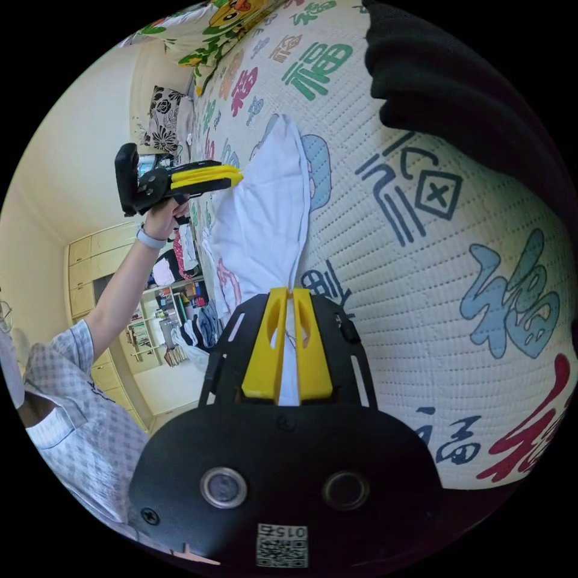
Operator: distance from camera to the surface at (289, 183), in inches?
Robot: 6.0 inches
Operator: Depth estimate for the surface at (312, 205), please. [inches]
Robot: 5.6 inches
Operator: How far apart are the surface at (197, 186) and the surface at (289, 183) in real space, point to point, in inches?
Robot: 5.4 inches
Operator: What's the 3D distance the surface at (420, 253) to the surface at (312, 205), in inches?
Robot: 4.0 inches
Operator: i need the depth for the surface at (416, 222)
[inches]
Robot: 3.2 inches
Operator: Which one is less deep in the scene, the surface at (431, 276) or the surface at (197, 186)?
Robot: the surface at (431, 276)
